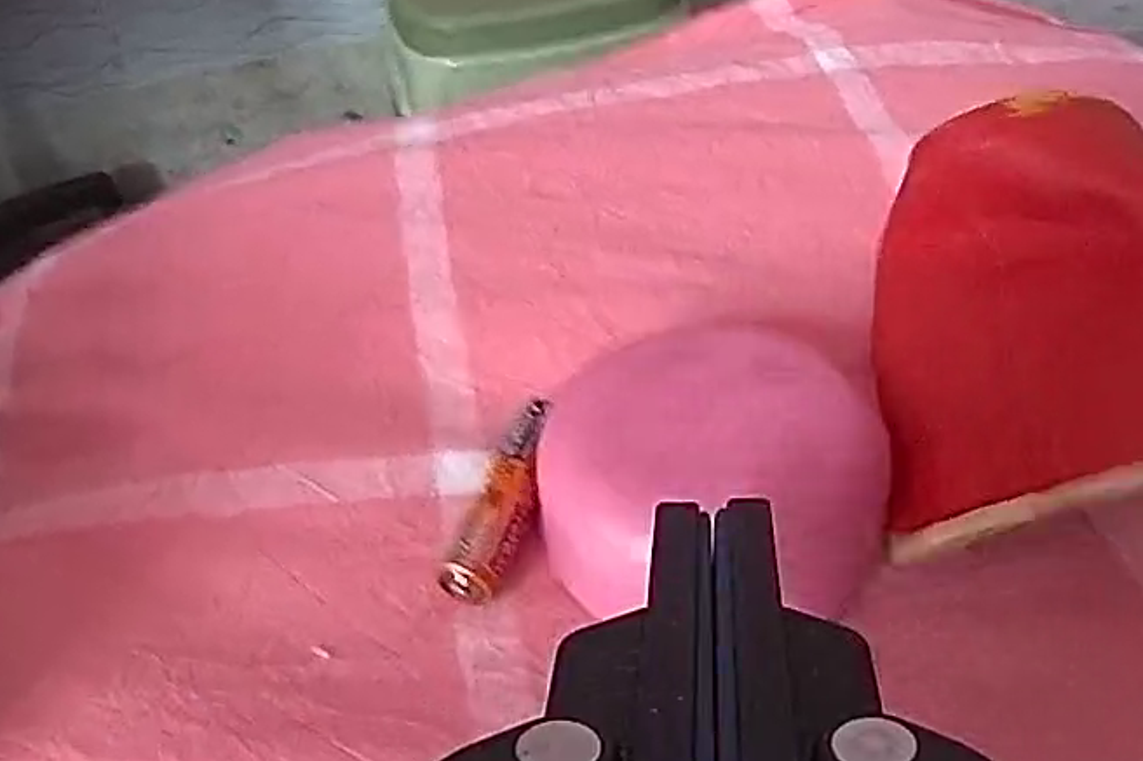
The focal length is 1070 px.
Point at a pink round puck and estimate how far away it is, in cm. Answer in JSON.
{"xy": [743, 431], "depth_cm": 15.2}
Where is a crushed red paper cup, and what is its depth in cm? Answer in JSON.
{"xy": [1049, 305], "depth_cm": 16.3}
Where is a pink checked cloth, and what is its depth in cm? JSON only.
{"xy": [162, 653], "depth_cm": 14.2}
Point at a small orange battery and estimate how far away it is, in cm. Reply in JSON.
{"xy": [497, 521], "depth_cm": 16.2}
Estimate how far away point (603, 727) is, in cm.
8.2
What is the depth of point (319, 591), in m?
0.15
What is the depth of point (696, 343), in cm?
17.0
